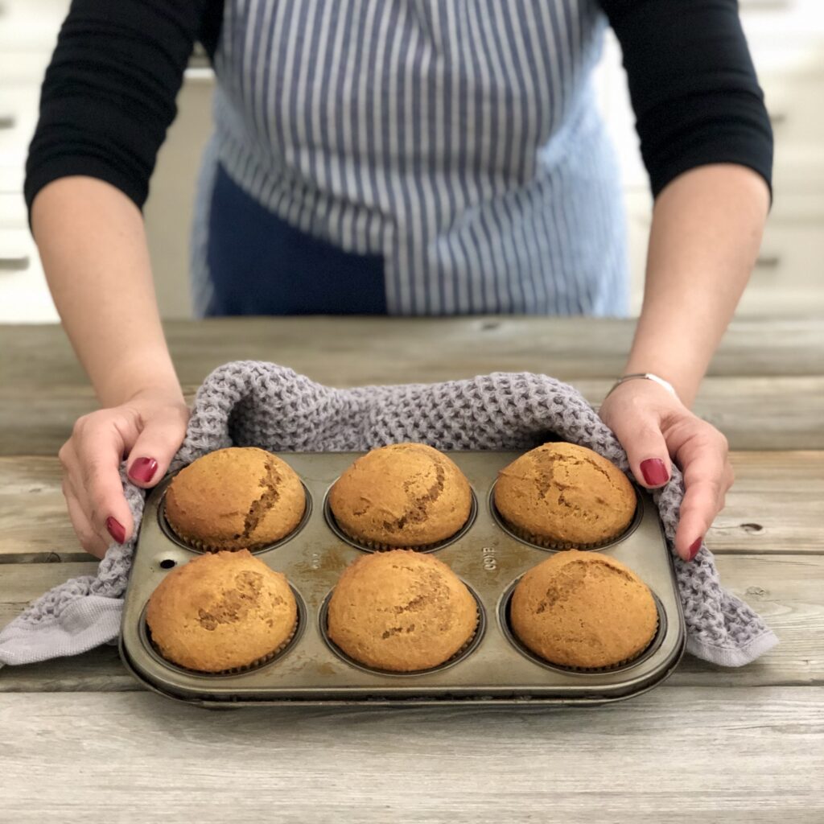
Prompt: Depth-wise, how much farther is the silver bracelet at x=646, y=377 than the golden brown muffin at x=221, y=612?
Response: Roughly 17.4 cm.

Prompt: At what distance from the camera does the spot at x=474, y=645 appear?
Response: 74.1 cm or so.

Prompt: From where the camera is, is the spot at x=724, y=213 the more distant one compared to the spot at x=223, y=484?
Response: yes

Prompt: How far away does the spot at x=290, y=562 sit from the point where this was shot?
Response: Close to 79.6 cm.

